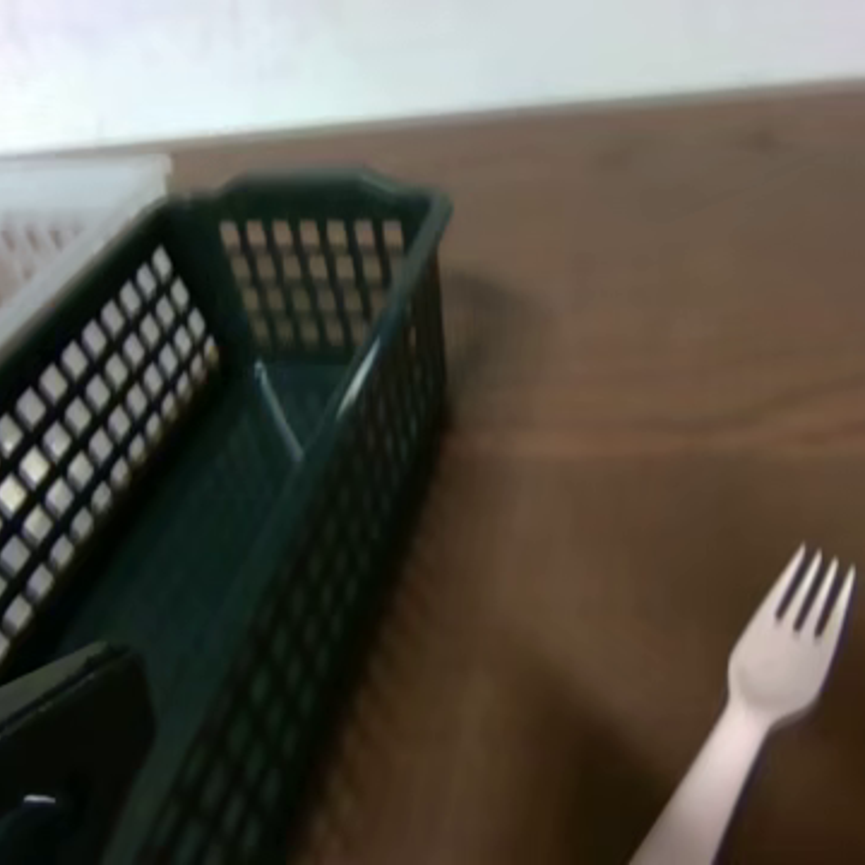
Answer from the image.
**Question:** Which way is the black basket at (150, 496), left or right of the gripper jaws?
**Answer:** Left

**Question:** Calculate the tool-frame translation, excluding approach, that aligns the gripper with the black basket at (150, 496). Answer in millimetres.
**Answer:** Left by 144 mm, down by 81 mm

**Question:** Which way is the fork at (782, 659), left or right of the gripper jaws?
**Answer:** Right

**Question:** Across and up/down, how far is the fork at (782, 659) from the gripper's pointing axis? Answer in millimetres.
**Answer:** Right by 80 mm, down by 87 mm

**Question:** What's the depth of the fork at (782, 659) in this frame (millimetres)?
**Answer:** 231 mm

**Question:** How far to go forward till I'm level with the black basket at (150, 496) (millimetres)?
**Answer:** 196 mm

